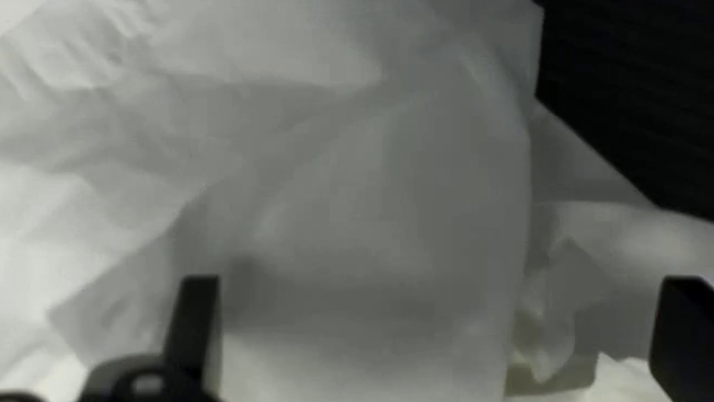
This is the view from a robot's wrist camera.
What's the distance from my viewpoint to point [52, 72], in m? 0.188 meters
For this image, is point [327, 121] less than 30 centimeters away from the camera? yes
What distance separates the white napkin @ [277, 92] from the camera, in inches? 7.2 inches
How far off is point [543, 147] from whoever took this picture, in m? 0.212 meters
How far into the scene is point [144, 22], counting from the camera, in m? 0.188 meters
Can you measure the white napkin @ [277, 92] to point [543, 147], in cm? 7.3 centimeters
